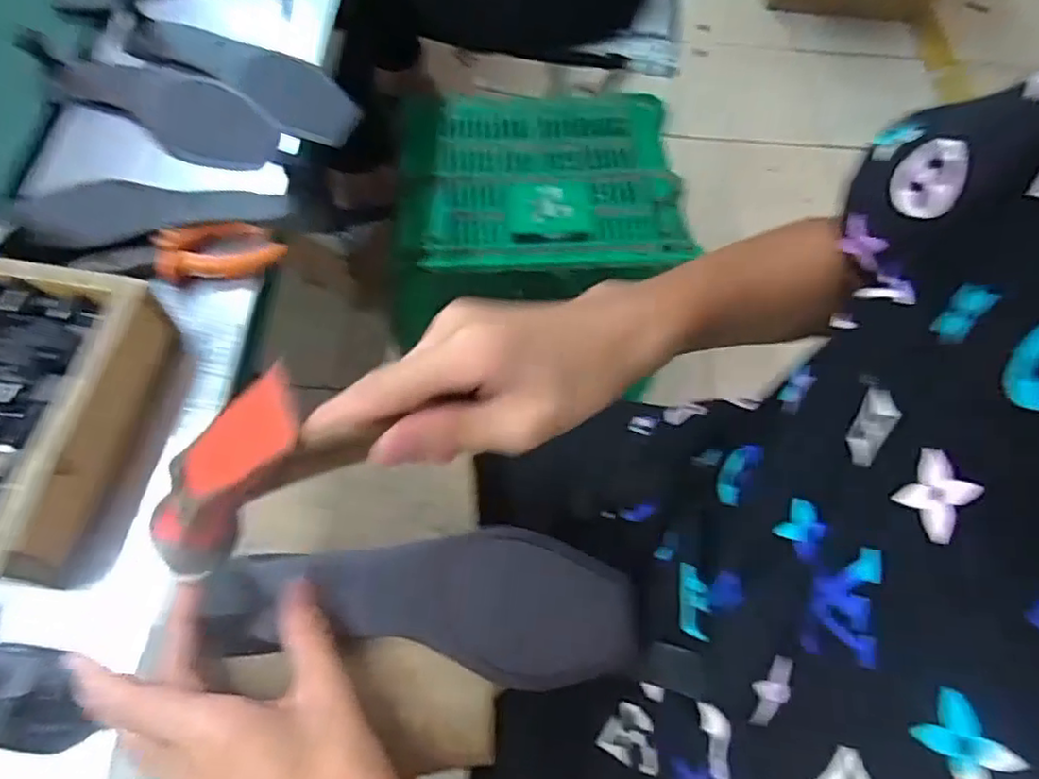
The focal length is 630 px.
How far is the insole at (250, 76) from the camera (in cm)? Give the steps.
Endpoints: (139, 19), (354, 128)
Physical size ≈ 22.3 cm
Size in the image = sqrt((354 - 139)^2 + (128 - 19)^2) = 241 px
Distance = focal length * physical size / size in the image = 630 * 22.3 / 241 = 58.3 cm
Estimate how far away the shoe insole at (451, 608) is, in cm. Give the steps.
Endpoints: (202, 608), (635, 608)
Physical size ≈ 24.5 cm
Size in the image = 635 - 202 = 433 px
Distance = focal length * physical size / size in the image = 630 * 24.5 / 433 = 35.6 cm
